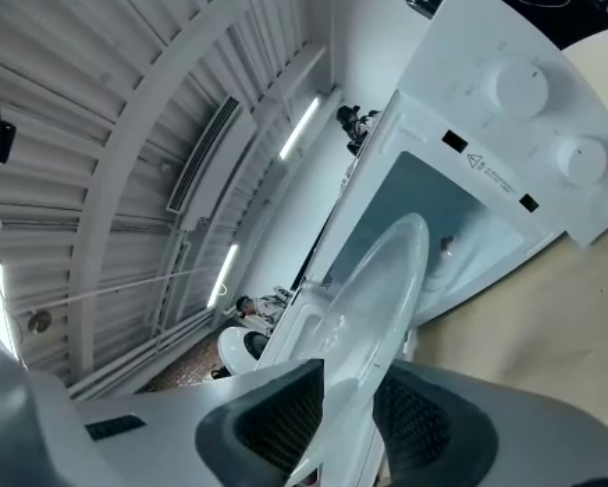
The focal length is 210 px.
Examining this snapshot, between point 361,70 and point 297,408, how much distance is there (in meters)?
4.27

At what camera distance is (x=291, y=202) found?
4192 mm

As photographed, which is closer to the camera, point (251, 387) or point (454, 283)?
point (251, 387)

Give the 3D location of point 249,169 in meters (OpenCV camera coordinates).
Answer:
(-0.954, -1.276, 3.591)

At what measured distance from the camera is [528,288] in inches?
6.40

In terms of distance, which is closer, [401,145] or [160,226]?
[401,145]

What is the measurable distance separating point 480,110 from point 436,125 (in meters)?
0.05

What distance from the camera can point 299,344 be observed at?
329mm

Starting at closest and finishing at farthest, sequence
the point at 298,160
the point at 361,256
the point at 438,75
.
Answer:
the point at 438,75, the point at 361,256, the point at 298,160

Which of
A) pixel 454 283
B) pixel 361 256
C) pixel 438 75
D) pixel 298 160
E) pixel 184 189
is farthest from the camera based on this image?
pixel 298 160

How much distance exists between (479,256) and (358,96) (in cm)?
440.9

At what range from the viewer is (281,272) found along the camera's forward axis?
4355 millimetres

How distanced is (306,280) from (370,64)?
391.3 centimetres

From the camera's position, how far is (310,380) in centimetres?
8.8

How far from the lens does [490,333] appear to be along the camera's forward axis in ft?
0.63

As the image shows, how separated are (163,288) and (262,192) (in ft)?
8.03

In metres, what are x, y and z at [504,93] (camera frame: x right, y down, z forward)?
(0.117, -0.097, 0.078)

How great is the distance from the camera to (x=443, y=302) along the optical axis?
10.77 inches

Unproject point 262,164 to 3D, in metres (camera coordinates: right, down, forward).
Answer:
(-0.804, -1.464, 3.894)

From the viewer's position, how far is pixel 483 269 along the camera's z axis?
21.0cm

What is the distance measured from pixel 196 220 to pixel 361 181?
2.96 metres

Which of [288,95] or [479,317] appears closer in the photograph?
[479,317]

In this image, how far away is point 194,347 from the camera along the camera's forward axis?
3572 mm
